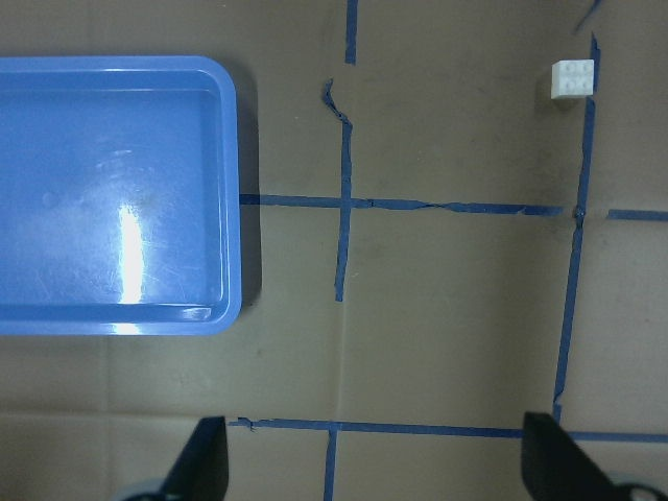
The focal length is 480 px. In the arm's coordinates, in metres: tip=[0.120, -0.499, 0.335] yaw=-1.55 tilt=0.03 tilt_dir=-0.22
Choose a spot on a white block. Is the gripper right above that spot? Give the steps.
White block: pixel (574, 73)
Where the gripper would land: (348, 283)
Gap right in the image ≈ 0.215 m
Gap up in the image ≈ 0.197 m
Image right, in the arm's axes = (cos(yaw), sin(yaw)) = (cos(-1.55), sin(-1.55)) = (0.021, -1.000)
Image up, in the arm's axes = (-sin(yaw), cos(yaw)) = (1.000, 0.021)
Move = gap right × image right + gap up × image up = 0.215 × (0.021, -1.000) + 0.197 × (1.000, 0.021) = (0.202, -0.211) m
New position = tip + move = (0.120, -0.499) + (0.202, -0.211) = (0.322, -0.710) m
Distance to move = √(0.202² + (-0.211)²) = 0.292 m
Lined up (within 0.02 m)? 0.292 ≥ 0.02, so no
